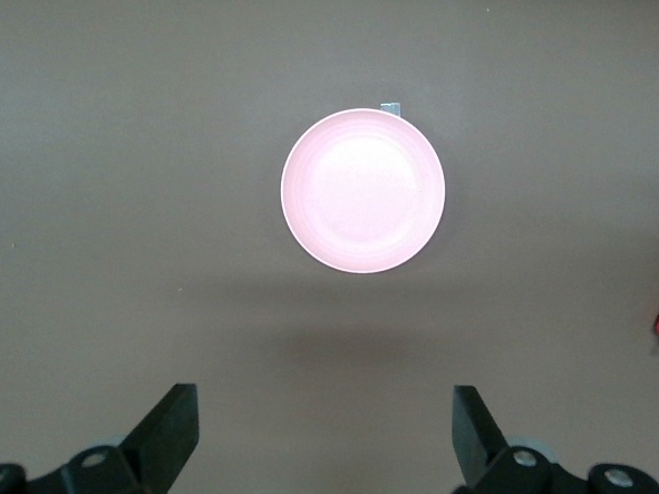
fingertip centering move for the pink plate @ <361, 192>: right by 0.8 in; up by 3.0 in
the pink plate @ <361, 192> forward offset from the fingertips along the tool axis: 15.1 in
